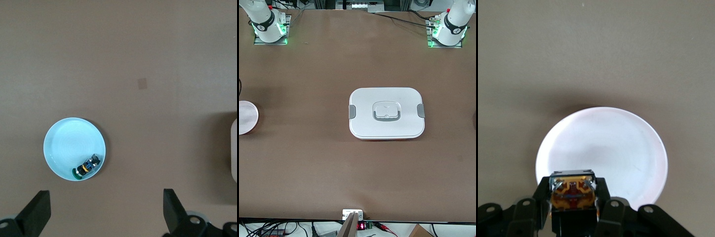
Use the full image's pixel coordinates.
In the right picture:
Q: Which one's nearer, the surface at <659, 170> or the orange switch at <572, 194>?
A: Of the surface at <659, 170> and the orange switch at <572, 194>, the one in front from the camera's view is the orange switch at <572, 194>.
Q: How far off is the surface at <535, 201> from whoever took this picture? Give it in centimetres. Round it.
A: From the viewpoint of this photo, the surface at <535, 201> is 12 centimetres away.
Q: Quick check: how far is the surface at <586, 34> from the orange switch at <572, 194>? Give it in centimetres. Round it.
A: A straight line from the surface at <586, 34> to the orange switch at <572, 194> would be 20 centimetres long.
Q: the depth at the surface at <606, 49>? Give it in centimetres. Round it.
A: Along the camera's viewing axis, the surface at <606, 49> is 25 centimetres out.
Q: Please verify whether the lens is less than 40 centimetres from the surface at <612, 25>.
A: yes
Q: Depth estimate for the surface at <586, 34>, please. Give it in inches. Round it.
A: Relative to the camera, the surface at <586, 34> sits at a depth of 10 inches.
